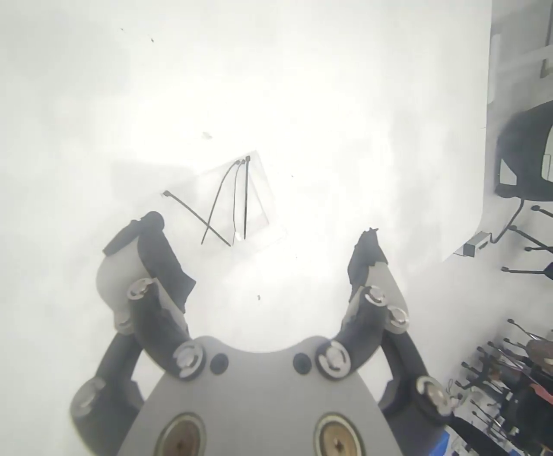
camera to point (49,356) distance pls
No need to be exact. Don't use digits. One hundred eighty-six millimetres.
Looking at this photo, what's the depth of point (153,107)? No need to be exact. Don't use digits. One hundred seventy-four millimetres.
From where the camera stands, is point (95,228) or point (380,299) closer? Point (380,299).
